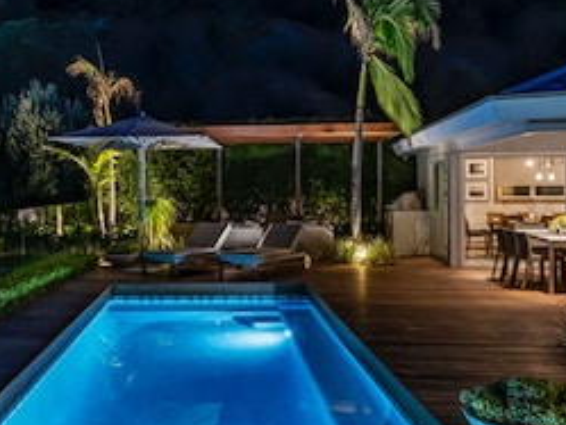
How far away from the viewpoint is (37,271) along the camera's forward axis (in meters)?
10.3

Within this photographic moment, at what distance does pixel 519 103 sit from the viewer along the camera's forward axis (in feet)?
28.8

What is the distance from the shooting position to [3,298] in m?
8.79

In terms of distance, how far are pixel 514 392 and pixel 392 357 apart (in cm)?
242

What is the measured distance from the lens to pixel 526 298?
10138 millimetres

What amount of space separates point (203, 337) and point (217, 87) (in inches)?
807

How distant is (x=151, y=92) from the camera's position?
28.8m

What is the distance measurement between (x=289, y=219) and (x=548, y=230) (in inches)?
225

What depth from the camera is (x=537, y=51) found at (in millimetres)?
28930

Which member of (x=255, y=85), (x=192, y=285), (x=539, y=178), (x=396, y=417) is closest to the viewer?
(x=396, y=417)

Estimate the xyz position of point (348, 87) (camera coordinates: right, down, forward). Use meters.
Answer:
(2.27, -4.48, 27.82)

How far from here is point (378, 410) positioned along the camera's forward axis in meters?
6.56

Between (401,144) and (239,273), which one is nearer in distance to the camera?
(239,273)

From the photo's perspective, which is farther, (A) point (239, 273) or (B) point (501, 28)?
(B) point (501, 28)

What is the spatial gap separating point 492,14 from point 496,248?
67.3 ft

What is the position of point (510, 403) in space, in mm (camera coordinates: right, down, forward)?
(1212, 1032, 4373)

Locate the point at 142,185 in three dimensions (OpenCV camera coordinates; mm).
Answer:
(-2312, -448, 12313)

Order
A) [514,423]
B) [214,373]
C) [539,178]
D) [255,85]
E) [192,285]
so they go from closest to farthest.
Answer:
1. [514,423]
2. [214,373]
3. [192,285]
4. [539,178]
5. [255,85]

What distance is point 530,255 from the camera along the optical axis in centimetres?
1089

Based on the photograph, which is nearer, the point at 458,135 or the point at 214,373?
the point at 214,373

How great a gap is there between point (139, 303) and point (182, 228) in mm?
4330

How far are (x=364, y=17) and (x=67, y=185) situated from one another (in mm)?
7504

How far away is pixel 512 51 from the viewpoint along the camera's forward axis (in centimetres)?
2941
